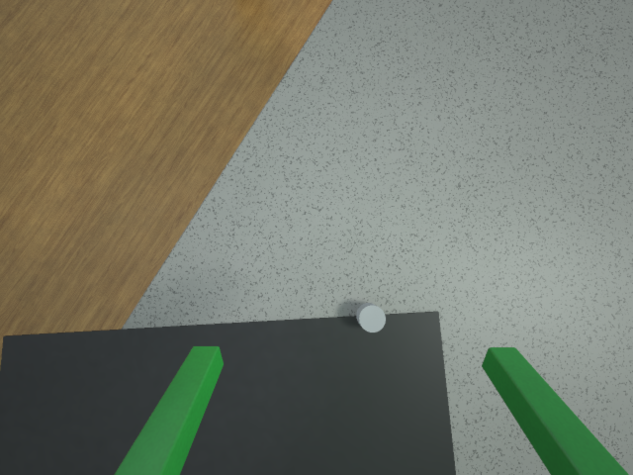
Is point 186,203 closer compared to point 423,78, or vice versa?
point 423,78

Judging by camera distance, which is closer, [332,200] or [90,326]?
[332,200]

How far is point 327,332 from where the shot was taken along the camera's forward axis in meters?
0.221

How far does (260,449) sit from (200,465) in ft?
0.167

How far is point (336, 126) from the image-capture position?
246mm

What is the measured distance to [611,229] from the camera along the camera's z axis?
0.236 meters

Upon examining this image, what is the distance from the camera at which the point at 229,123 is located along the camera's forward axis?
42.87 inches

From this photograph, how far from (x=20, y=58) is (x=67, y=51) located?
208 millimetres

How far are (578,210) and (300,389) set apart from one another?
0.304m

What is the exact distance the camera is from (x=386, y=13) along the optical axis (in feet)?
0.857

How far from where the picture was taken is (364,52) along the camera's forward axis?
0.256m

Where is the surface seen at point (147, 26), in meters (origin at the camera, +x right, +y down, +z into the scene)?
(-0.762, -0.954, 1.140)

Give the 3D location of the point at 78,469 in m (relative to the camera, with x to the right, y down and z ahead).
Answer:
(-0.195, 0.190, 0.207)

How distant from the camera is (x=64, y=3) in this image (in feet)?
3.776

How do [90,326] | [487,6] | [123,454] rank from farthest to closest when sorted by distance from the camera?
[90,326] > [487,6] > [123,454]

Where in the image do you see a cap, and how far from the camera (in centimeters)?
[371,317], 20.9 centimeters

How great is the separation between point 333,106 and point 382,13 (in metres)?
0.115

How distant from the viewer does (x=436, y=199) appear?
0.782ft
